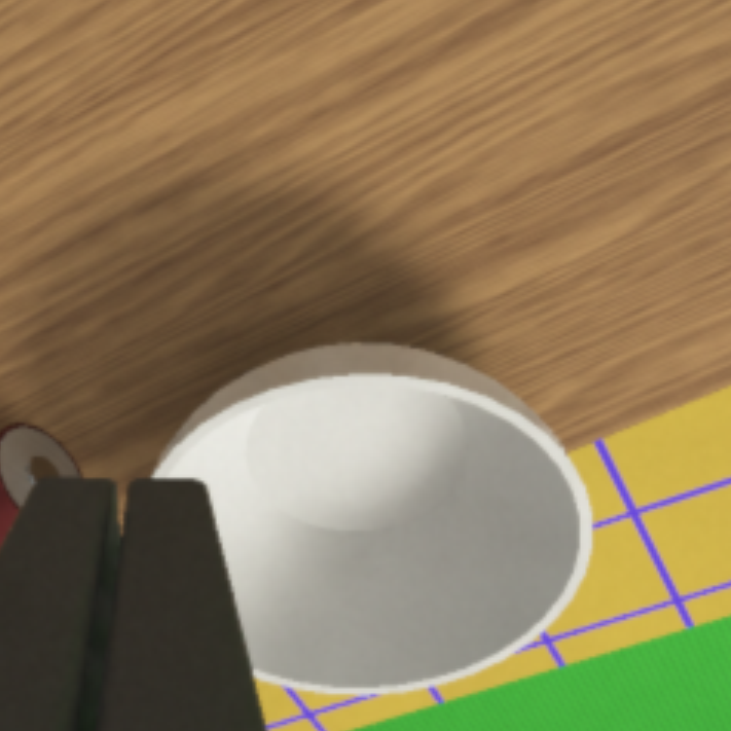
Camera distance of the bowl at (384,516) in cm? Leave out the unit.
35.3

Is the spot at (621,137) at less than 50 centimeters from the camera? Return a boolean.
True

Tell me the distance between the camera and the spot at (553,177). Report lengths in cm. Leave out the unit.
29.1

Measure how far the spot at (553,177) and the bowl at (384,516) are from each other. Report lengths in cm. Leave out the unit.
11.4

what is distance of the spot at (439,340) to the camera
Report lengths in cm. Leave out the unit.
32.0

